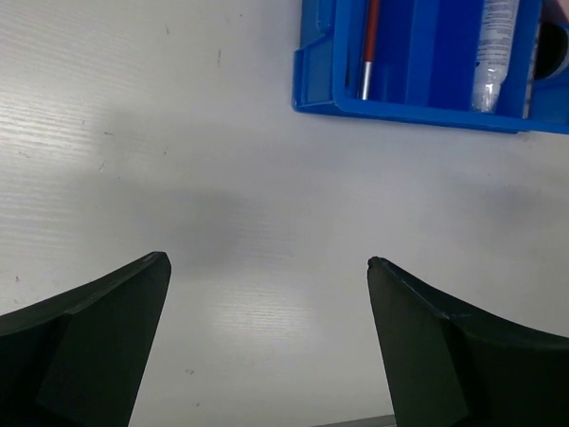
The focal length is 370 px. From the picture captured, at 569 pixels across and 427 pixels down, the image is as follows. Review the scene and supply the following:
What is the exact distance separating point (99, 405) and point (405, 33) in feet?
1.174

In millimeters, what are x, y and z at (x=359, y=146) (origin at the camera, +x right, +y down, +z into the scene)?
(79, -71, 396)

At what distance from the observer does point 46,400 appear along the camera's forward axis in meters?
0.074

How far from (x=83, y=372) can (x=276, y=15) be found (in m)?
0.330

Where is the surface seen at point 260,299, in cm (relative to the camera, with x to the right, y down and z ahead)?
(-2.4, 8.8, 37.9)

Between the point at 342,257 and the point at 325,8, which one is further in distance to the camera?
the point at 342,257

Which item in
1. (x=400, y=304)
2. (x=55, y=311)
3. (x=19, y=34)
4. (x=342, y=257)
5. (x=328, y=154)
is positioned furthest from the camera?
(x=342, y=257)

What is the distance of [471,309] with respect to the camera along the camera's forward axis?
0.300 ft

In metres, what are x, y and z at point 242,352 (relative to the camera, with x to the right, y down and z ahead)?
(-0.043, 0.144, 0.381)

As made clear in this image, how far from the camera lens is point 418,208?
1.467ft

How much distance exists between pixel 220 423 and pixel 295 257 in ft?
0.632

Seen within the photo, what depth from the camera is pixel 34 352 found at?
2.77 inches

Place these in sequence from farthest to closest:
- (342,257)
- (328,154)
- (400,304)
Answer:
(342,257) → (328,154) → (400,304)

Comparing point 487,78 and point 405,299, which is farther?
point 487,78

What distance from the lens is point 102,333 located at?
9.7 centimetres

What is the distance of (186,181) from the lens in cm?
32.7

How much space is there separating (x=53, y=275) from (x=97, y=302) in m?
0.245

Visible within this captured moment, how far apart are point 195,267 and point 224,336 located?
8.1 cm

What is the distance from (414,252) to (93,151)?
36.4 cm

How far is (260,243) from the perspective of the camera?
36.7 cm

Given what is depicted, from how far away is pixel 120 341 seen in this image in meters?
0.108

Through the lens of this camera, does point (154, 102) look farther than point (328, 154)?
No

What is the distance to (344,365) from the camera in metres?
0.442
